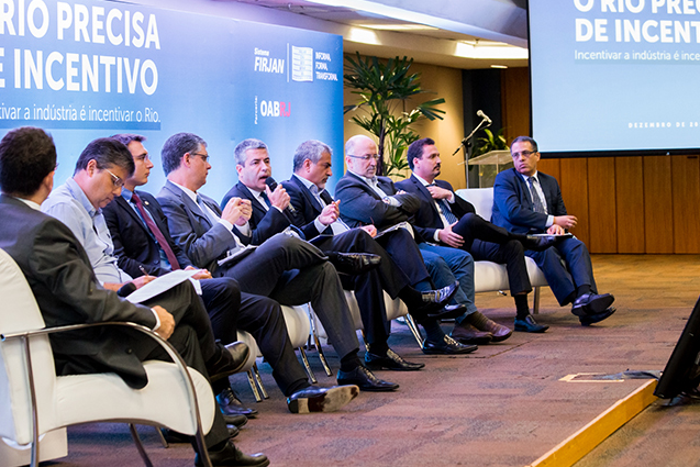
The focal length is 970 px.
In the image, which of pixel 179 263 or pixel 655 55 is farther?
pixel 655 55

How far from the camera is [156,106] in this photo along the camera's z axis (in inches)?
239

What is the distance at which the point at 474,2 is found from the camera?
1000 cm

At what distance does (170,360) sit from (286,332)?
107cm

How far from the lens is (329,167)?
536 centimetres

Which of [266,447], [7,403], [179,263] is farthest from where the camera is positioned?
[179,263]

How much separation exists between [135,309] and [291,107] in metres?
4.69

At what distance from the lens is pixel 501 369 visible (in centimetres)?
477

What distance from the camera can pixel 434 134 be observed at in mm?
14433

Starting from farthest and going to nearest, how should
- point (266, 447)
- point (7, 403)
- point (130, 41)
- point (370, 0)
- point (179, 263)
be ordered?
1. point (370, 0)
2. point (130, 41)
3. point (179, 263)
4. point (266, 447)
5. point (7, 403)

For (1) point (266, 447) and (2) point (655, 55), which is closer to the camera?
(1) point (266, 447)

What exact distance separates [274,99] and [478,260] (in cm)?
202

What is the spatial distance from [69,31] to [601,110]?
16.7 ft

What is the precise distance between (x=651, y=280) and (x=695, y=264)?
5.31ft

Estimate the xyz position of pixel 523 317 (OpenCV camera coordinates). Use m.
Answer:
(1.10, 0.53, 6.15)

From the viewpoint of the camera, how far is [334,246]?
4793 millimetres

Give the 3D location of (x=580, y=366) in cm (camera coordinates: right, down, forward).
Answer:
(114, 66, 478)

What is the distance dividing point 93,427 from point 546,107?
597 cm

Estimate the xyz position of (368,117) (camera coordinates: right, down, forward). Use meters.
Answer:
(0.24, -1.53, 12.70)

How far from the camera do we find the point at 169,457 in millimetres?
3291

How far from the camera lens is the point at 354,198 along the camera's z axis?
5.41 metres

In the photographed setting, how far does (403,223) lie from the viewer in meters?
5.56

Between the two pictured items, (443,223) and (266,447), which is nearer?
(266,447)
